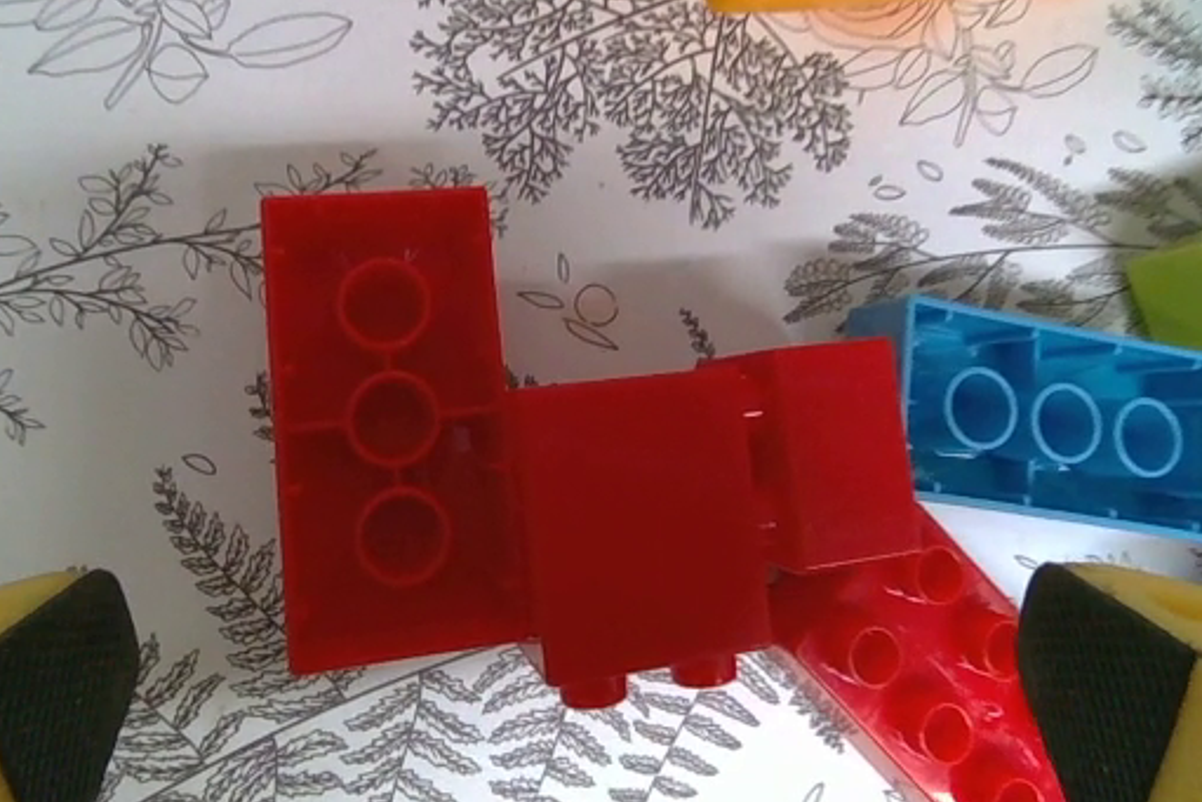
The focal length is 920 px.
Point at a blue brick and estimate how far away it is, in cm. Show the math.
Location: (1036, 417)
Edge pixels: (1027, 513), (1056, 324)
Size in the image = sqrt((1056 - 1027)^2 + (513 - 324)^2) = 191 px
Physical size: about 3.1 cm
Distance = focal length * physical size / size in the image = 920 * 3.1 / 191 = 14.9 cm
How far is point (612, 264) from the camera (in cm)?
15.9
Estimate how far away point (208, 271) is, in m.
0.14
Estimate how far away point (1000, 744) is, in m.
0.14
